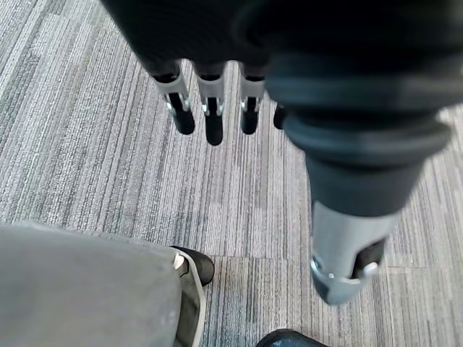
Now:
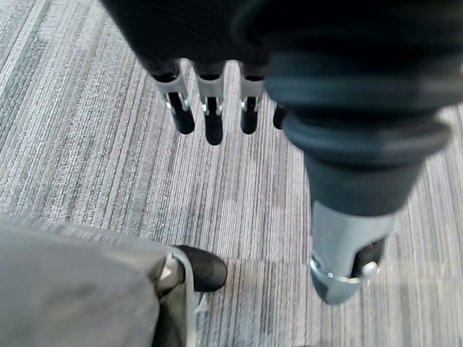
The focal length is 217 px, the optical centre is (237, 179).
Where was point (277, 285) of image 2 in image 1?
[260, 279]
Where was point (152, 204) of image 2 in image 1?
[143, 209]
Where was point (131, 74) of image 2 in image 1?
[121, 88]
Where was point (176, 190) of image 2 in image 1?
[165, 195]
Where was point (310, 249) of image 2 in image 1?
[290, 245]
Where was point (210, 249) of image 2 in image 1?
[198, 249]
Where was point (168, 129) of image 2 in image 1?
[156, 139]
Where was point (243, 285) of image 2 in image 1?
[229, 279]
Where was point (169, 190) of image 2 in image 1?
[159, 195]
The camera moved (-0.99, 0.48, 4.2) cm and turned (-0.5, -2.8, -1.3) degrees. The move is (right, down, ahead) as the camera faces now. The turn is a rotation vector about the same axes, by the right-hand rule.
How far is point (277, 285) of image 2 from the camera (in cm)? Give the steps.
Same point in image 1: (260, 279)
Lens distortion: small
With the camera's turn undone = (260, 279) rotated by (0.5, 2.8, 1.3) degrees = (268, 278)
Parallax in x = 268 - 277 = -9 px, too small to triangulate
Depth by eye ≈ 42.2 cm
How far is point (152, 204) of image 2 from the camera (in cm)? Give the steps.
Same point in image 1: (143, 209)
Lens distortion: small
With the camera's turn undone = (143, 209) rotated by (0.5, 2.8, 1.3) degrees = (155, 205)
Parallax in x = 155 - 152 = 3 px, too small to triangulate
Depth by eye ≈ 40.1 cm
